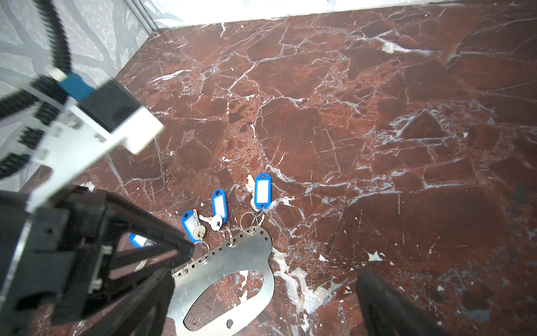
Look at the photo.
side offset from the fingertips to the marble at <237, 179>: 3.1 cm left
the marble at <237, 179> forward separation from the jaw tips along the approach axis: 17.6 cm
